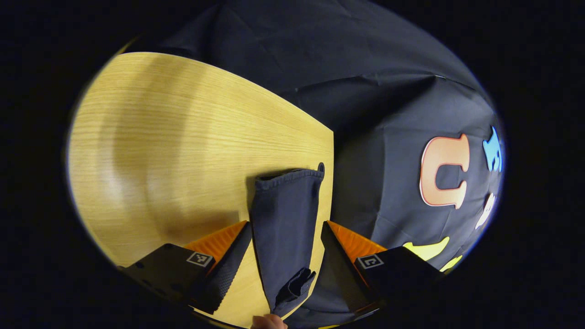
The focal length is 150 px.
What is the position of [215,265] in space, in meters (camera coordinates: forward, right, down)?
(0.062, -0.048, 0.070)

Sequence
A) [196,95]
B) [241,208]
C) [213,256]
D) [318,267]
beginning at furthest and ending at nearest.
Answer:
[318,267], [241,208], [196,95], [213,256]

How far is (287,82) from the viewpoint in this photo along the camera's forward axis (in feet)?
1.669

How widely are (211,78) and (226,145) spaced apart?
0.294 ft

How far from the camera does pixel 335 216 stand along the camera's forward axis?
49.9 cm

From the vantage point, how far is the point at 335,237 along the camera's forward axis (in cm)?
10.7

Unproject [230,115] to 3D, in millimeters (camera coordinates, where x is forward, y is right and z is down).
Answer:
(144, -69, -66)

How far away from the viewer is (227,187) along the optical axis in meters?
0.147

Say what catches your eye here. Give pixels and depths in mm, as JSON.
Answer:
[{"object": "wooden table", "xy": [173, 137], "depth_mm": 93}]

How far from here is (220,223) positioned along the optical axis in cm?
13.6

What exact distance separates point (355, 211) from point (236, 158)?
1.496ft

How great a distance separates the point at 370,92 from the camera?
429mm

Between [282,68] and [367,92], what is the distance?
0.348m

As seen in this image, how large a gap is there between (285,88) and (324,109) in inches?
7.76

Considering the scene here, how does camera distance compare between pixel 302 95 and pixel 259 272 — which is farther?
pixel 302 95

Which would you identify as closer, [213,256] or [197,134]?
[213,256]

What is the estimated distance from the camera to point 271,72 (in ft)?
1.547

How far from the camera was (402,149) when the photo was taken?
381 mm
